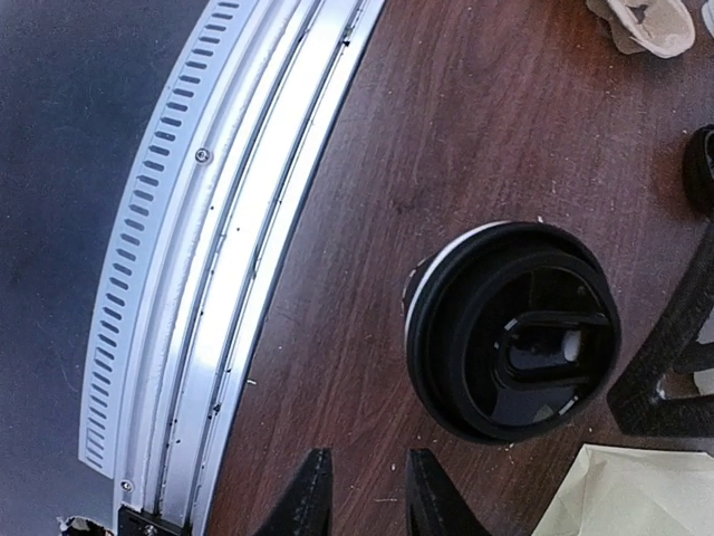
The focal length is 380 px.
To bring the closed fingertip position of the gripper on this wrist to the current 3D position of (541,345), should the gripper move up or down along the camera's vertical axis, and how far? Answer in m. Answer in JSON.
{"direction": "up", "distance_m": 0.026}

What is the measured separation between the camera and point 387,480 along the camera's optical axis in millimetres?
250

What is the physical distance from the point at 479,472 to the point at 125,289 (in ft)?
0.972

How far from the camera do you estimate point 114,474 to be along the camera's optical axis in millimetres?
241

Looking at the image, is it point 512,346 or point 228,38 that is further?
point 228,38

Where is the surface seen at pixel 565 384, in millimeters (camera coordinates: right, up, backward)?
(74, -44, -121)

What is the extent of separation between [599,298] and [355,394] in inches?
6.86

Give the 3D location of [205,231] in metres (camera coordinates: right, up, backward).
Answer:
(-0.103, 0.022, -0.235)

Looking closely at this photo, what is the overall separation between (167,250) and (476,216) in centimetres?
20.9

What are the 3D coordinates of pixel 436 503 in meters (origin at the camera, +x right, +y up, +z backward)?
(0.015, -0.048, -0.065)

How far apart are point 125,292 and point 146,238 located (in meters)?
0.043

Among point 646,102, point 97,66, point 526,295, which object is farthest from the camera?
point 646,102

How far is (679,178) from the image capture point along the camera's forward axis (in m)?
0.248

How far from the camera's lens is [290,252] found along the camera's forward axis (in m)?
0.240

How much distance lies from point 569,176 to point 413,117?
122 millimetres

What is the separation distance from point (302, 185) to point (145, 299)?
136 millimetres

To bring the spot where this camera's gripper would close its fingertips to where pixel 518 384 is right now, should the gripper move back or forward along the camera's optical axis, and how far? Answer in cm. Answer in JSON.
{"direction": "forward", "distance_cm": 2.7}

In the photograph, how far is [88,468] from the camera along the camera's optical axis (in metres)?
0.240

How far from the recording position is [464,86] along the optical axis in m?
0.238

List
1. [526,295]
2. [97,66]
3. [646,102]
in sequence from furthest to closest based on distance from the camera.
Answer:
[646,102] → [97,66] → [526,295]

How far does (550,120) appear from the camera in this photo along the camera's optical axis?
0.792ft

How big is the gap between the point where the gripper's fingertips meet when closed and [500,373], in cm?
5.5

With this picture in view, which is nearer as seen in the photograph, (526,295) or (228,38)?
(526,295)

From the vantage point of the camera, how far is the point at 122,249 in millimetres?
233

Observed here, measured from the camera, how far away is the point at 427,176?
0.240 meters

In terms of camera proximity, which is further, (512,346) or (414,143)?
(414,143)

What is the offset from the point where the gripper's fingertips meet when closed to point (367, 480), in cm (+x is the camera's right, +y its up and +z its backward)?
(0.2, -10.5, -15.8)
